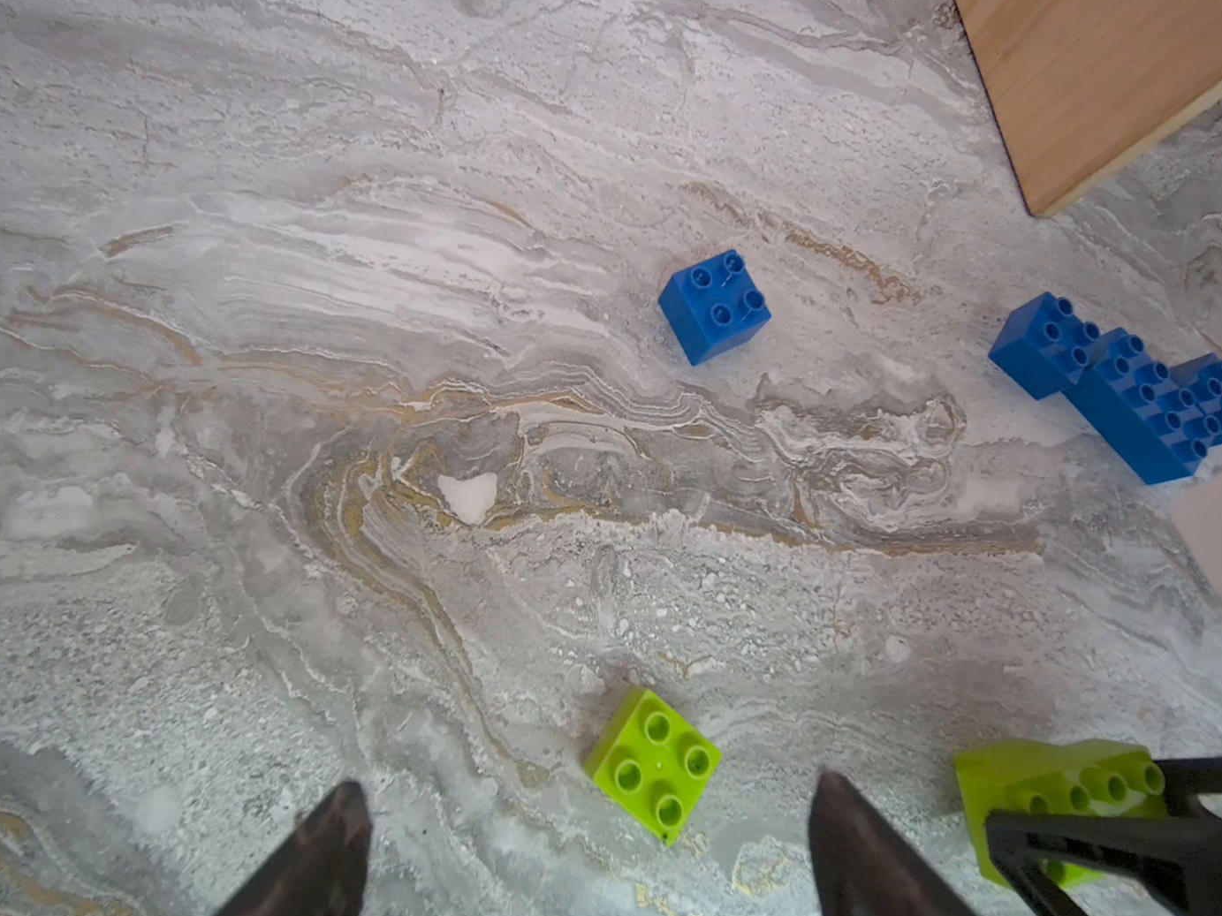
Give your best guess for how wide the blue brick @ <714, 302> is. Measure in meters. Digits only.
0.037
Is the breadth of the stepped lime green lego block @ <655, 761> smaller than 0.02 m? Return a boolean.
false
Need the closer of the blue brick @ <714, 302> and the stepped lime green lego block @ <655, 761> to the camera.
stepped lime green lego block
